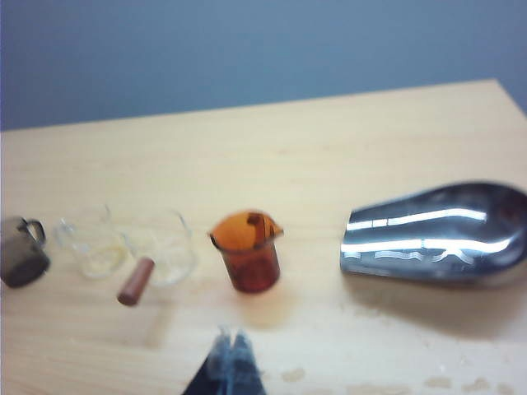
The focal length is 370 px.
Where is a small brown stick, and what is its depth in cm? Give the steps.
Position in the image: (136, 281)
Opposite edges: (124, 304), (152, 259)
Size in the image = √((152 - 124)² + (304 - 259)²) = 53 px
Physical size ≈ 4.7 cm
Distance = focal length × physical size / size in the image = 370 × 4.7 / 53 = 32.8 cm
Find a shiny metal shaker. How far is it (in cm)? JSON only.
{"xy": [436, 235], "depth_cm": 35.2}
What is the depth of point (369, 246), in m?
0.360
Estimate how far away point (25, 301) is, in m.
0.404
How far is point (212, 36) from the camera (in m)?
0.673
